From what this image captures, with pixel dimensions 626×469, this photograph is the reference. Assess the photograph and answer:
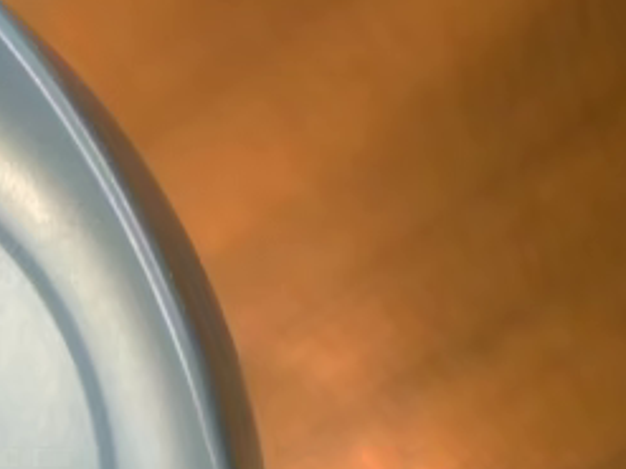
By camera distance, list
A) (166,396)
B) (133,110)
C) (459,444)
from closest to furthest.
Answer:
(166,396)
(459,444)
(133,110)

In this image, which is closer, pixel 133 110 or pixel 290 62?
pixel 290 62

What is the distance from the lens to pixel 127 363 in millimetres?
136

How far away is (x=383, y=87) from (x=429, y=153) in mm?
36

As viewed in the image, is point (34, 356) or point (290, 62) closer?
point (34, 356)

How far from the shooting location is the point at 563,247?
28.8cm

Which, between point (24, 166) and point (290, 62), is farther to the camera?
point (290, 62)

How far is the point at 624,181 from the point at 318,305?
4.74 inches

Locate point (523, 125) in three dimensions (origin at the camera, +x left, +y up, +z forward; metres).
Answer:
(-0.076, 0.040, 0.304)

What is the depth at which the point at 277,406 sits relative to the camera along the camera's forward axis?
32.2 cm

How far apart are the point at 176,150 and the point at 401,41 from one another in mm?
113

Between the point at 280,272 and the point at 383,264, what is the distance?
0.045 meters

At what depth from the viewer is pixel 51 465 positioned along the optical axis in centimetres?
14.1

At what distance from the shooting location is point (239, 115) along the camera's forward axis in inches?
14.29

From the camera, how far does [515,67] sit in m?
0.311

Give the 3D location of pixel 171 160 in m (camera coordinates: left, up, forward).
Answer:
(0.065, 0.033, 0.375)

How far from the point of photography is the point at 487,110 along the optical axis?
31.2 centimetres

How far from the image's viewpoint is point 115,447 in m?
0.138

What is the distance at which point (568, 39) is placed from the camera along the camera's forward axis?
30.4 cm

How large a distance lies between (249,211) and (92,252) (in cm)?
21.5

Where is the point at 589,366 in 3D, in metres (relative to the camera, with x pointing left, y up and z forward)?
(-0.091, -0.044, 0.274)

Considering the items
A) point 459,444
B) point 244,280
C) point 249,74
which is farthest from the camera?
point 249,74

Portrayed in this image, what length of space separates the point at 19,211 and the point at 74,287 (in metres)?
0.016
